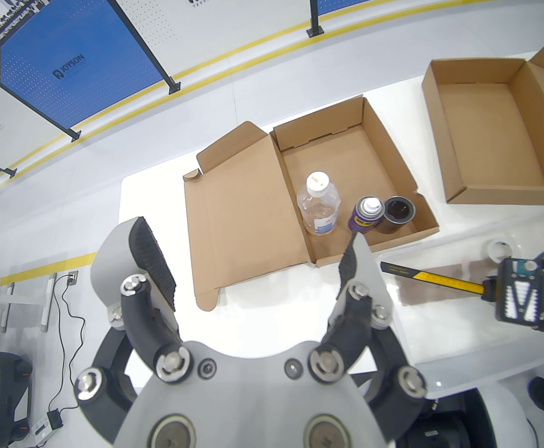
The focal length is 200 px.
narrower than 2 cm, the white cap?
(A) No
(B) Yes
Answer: A
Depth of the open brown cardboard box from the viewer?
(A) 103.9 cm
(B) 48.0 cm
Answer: B
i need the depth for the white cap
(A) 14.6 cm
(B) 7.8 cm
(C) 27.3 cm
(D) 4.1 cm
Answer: C
